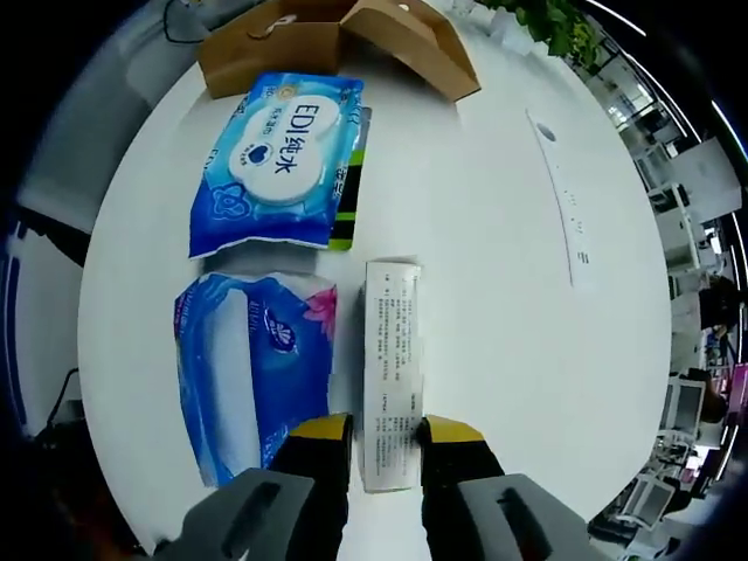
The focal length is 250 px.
Operator: How far does the camera sit from the box at (393, 379)? Tell me briefly.
Robot: Depth: 106mm.
Operator: how wide would u say the box at (393, 379) is
Tell me briefly.
Robot: About 25mm.
Operator: I want to know how far the blue wipes pack at (276, 166) is from the box at (393, 379). Tell me briefly.
Robot: Approximately 148mm.
